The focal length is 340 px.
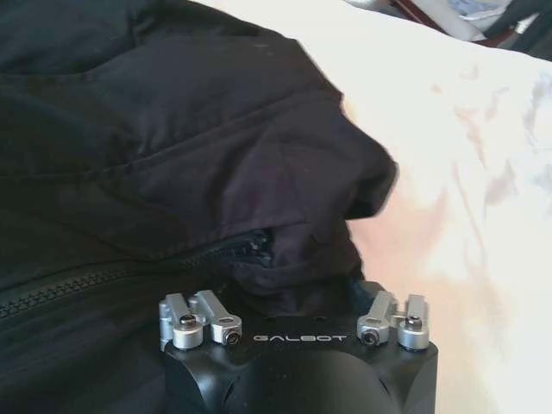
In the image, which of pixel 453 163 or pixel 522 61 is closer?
pixel 453 163

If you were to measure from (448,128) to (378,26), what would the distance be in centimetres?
29.1

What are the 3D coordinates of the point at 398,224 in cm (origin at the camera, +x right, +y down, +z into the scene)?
(11.3, 1.4, 30.1)

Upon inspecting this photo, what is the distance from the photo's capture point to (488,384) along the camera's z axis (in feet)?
0.761

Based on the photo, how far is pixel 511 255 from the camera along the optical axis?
1.080 feet

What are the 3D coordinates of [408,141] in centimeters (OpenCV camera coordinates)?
(15.5, -7.8, 38.3)

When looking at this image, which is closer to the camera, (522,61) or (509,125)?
(509,125)

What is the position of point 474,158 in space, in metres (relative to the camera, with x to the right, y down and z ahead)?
(0.241, -0.061, 0.400)

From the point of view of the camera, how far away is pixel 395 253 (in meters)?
0.280

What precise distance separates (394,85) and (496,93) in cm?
34.4

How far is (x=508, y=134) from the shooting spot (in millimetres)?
522

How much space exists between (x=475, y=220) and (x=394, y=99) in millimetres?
187

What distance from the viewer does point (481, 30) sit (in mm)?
2396

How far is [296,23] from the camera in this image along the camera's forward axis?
18.41 inches

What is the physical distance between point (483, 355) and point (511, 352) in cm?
2.8

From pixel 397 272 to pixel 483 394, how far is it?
9.6 centimetres

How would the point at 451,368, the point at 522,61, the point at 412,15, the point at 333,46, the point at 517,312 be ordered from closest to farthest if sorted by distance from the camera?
the point at 451,368 → the point at 517,312 → the point at 333,46 → the point at 522,61 → the point at 412,15

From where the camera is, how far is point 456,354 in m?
0.239

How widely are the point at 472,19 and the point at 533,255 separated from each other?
283.1 centimetres

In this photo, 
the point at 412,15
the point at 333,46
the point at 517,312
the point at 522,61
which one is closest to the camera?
the point at 517,312

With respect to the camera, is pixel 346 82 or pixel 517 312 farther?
pixel 346 82

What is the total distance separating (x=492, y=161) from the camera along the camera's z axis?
0.421 m

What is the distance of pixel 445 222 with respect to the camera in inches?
12.77
